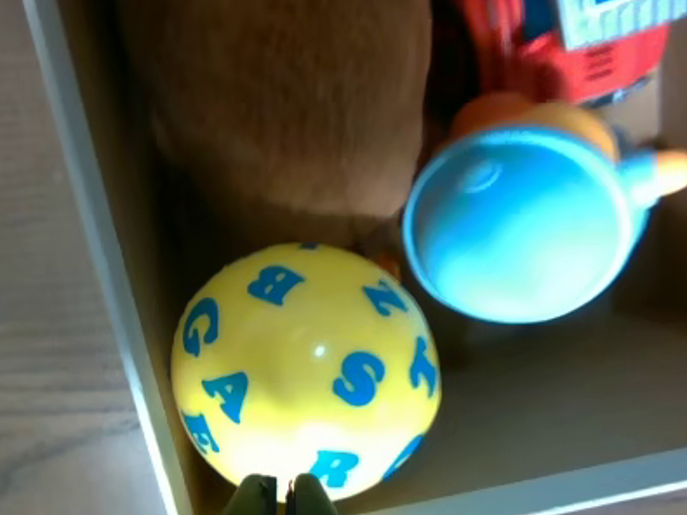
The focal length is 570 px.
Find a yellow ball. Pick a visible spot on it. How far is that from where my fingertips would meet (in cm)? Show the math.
Where the fingertips would meet: at (267, 505), depth ~ 9.5 cm
Yellow ball: at (308, 381), depth ~ 11.1 cm
Ahead = object depth - fingertip depth = 11.1 - 9.5 = 1.6 cm
Right of the fingertips ~ 0.8 cm
Down from the fingertips ~ -1.9 cm
Straight-line distance = sqrt(ahead**2 + right**2 + down**2) = sqrt(1.6**2 + 0.8**2 + (-1.9)**2) = 2.6 cm
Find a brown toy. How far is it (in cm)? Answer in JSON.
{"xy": [280, 72], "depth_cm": 12.3}
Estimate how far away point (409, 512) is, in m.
0.14
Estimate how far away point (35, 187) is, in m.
0.20
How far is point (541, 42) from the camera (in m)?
0.14
